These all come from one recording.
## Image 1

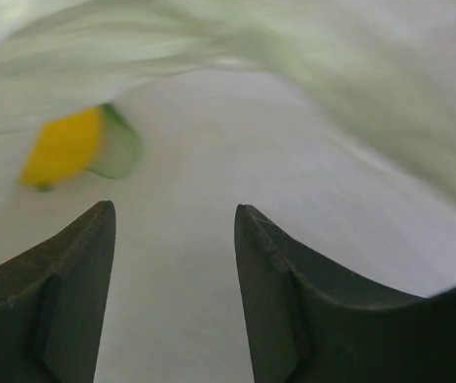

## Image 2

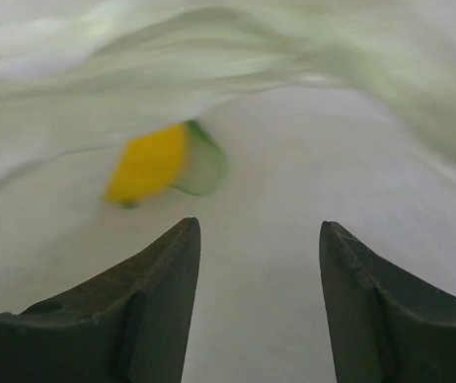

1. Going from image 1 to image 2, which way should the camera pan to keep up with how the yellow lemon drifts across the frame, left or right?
Right.
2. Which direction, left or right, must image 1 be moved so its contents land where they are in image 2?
Right.
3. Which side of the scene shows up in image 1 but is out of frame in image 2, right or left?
Right.
